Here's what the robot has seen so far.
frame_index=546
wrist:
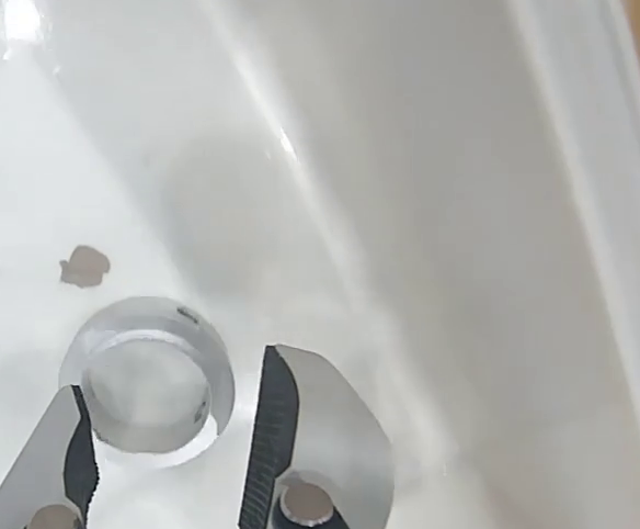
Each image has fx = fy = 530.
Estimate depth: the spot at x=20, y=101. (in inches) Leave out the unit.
5.0

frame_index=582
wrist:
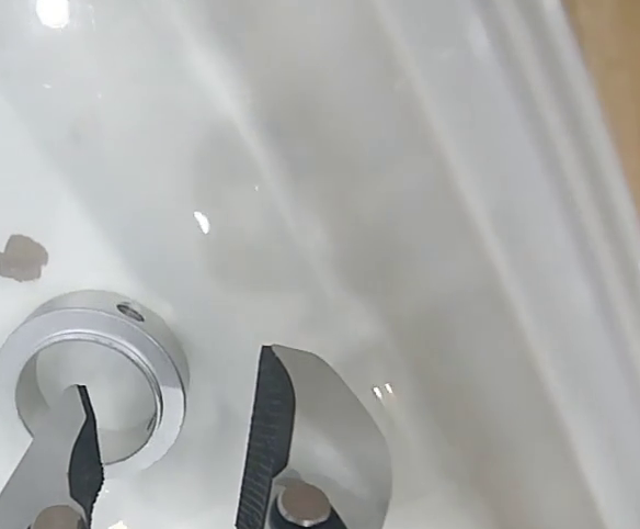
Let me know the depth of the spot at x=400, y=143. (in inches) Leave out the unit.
5.1

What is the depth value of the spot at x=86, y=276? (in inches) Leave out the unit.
5.1

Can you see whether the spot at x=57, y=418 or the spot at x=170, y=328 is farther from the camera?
spot at x=170, y=328

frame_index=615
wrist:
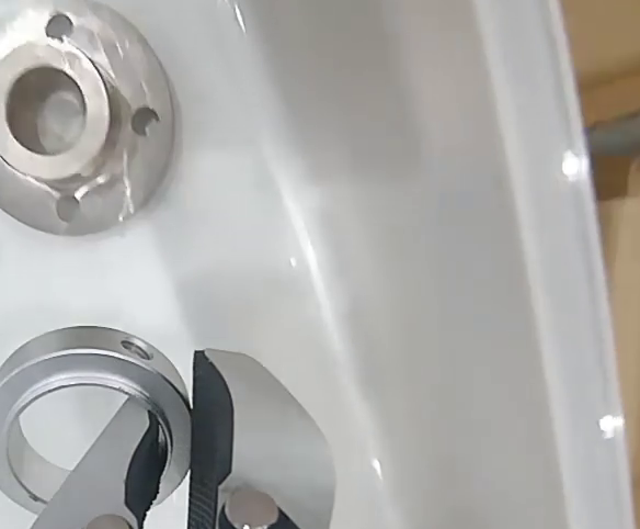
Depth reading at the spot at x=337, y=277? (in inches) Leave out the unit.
6.5

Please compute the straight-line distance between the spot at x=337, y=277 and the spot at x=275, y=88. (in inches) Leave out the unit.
2.2

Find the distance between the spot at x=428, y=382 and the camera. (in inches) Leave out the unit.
6.8

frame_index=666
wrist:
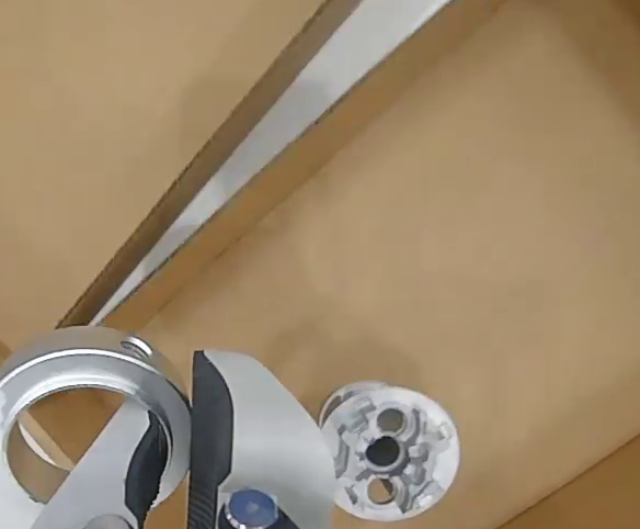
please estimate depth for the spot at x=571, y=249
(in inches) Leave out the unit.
10.7

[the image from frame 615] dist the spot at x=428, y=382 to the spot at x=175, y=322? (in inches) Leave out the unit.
3.2

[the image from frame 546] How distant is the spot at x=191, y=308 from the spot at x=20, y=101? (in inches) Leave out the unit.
2.8

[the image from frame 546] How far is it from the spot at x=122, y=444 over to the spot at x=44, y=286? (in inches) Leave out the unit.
2.0

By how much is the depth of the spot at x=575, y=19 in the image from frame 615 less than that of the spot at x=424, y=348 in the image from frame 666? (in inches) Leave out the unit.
4.3

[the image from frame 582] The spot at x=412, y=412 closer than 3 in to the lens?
no

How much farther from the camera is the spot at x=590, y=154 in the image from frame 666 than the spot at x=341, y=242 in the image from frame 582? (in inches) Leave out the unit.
5.4

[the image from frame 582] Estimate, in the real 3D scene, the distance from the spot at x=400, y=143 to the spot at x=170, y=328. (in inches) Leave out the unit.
2.8

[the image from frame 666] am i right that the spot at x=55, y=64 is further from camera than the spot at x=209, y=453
yes

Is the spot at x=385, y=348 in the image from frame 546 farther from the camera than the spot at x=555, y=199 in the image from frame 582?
yes

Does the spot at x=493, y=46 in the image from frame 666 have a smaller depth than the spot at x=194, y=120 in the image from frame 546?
no

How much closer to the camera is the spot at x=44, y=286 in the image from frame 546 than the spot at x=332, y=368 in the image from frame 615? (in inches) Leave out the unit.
1.2

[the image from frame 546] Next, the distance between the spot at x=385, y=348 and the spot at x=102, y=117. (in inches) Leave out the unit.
4.1

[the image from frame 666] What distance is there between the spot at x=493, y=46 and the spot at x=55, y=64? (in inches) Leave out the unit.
8.2

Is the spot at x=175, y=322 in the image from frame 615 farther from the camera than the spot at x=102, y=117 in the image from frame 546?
yes

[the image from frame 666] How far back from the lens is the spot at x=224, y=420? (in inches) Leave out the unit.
3.8

